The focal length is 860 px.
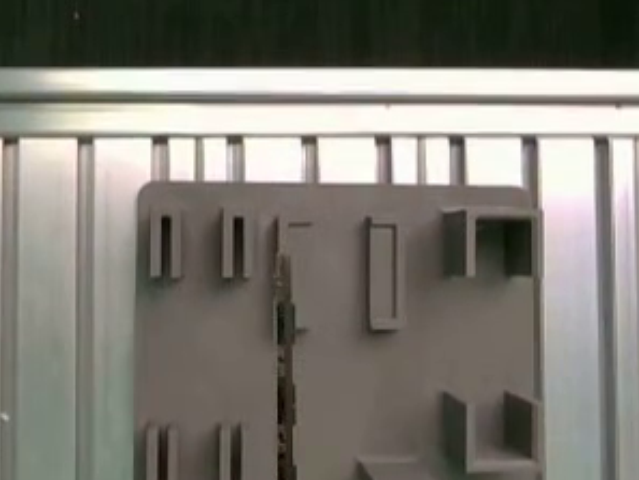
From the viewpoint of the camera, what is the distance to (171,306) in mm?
440

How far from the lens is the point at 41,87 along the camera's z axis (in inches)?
17.26

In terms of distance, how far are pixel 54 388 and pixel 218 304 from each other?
9.6 cm

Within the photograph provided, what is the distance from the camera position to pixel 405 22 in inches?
51.47

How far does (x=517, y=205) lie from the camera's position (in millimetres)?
465

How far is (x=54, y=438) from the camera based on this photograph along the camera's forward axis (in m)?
0.436

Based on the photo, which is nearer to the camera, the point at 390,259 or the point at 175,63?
the point at 390,259

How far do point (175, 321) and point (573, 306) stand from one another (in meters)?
0.213

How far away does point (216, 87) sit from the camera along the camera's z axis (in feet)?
1.480

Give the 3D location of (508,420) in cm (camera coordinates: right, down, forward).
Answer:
(9.6, 9.3, 45.2)

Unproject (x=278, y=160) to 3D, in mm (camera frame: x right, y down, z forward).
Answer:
(-22, -42, 454)

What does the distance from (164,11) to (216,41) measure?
90mm

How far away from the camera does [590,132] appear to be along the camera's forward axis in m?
0.477

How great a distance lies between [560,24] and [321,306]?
40.71 inches

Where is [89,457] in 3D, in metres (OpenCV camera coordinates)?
(-0.120, 0.113, 0.438)

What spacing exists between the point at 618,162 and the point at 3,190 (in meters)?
0.332

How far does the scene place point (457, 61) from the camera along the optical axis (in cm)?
131.7

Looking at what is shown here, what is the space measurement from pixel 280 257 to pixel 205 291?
44 mm

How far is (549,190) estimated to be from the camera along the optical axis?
47.4cm

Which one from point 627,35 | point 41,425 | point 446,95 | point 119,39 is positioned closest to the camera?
point 41,425

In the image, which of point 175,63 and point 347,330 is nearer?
point 347,330

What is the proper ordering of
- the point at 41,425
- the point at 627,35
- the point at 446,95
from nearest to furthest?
1. the point at 41,425
2. the point at 446,95
3. the point at 627,35
